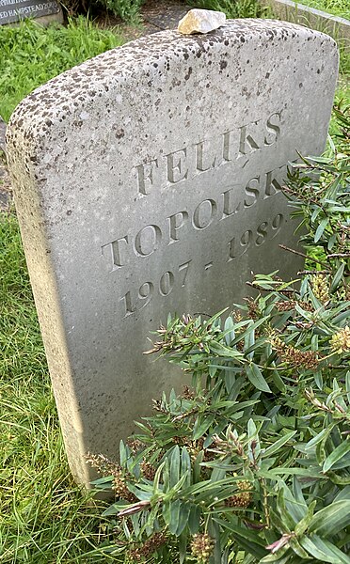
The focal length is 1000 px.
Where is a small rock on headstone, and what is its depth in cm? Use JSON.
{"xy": [200, 22], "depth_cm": 163.5}
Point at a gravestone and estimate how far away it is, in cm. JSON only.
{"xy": [157, 200], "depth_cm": 168.6}
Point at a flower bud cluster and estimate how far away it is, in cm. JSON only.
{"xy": [294, 354], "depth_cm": 136.7}
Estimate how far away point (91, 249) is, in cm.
160.6
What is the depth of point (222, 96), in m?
1.698
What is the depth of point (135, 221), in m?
1.663
